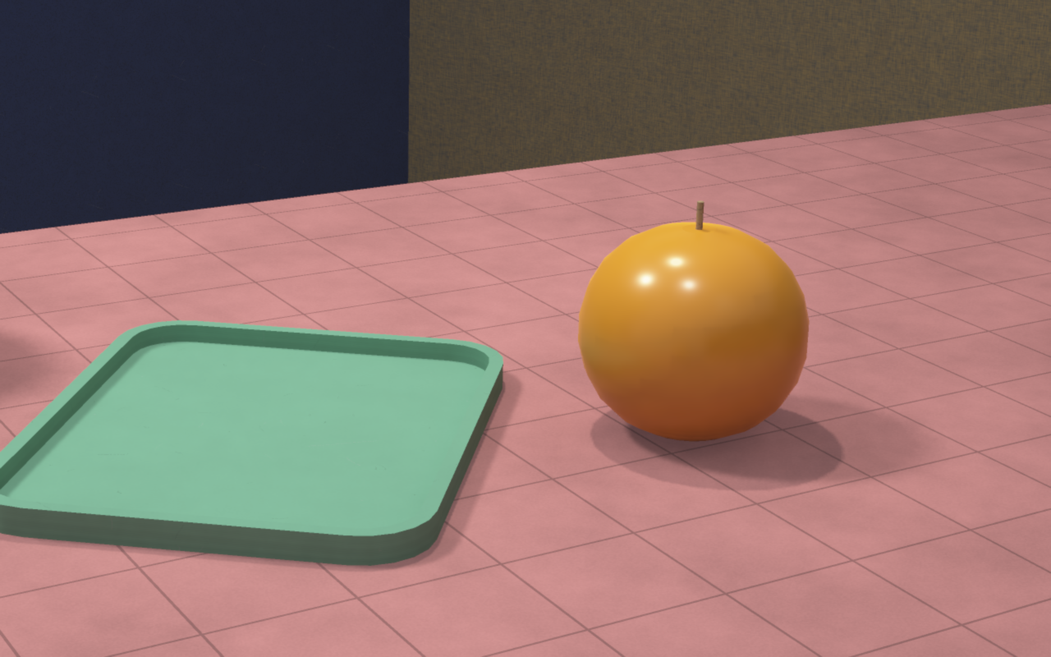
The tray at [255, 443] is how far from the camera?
71.8 centimetres
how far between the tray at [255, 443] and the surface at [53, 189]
280.5 centimetres
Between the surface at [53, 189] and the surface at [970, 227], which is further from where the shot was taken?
the surface at [53, 189]
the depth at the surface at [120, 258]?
93.6 centimetres
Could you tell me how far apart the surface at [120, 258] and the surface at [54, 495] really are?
28.1 centimetres
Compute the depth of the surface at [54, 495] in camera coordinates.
67.1 centimetres
